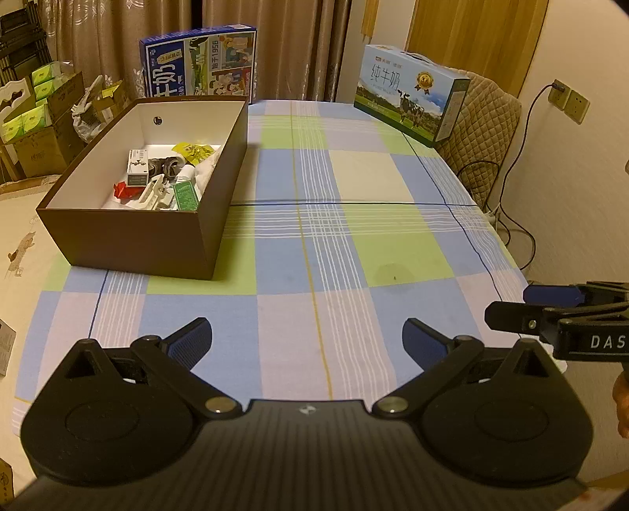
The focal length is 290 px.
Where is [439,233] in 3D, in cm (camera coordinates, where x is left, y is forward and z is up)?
(-22.9, 47.4, 2.7)

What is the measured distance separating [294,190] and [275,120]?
286 millimetres

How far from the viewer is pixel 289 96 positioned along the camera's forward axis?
1.560 metres

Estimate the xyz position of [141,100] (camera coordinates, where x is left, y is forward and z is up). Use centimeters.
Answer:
(34.0, 47.0, 30.5)

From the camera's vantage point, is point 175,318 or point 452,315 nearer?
point 175,318

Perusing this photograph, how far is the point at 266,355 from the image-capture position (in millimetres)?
305

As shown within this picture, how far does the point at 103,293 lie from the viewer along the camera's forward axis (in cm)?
32.0

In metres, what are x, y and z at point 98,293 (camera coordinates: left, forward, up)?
(0.281, 0.318, -0.060)

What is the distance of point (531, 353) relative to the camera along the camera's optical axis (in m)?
0.068

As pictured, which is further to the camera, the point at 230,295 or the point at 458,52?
the point at 458,52

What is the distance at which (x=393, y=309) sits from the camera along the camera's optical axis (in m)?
0.363

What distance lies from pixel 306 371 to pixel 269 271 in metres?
0.144

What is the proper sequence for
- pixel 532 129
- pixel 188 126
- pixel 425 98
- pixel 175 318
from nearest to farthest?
pixel 175 318
pixel 188 126
pixel 425 98
pixel 532 129

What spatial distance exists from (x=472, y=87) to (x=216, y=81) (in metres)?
0.772

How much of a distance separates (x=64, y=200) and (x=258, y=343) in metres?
0.344

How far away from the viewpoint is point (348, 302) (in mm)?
364

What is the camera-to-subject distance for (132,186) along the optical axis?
0.428 metres

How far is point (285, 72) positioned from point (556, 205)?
4.931 feet

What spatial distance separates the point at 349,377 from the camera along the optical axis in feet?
0.971

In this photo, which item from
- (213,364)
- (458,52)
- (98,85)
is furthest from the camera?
(98,85)

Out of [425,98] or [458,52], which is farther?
[458,52]

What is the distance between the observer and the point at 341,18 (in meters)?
1.178

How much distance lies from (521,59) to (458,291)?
37.32 inches
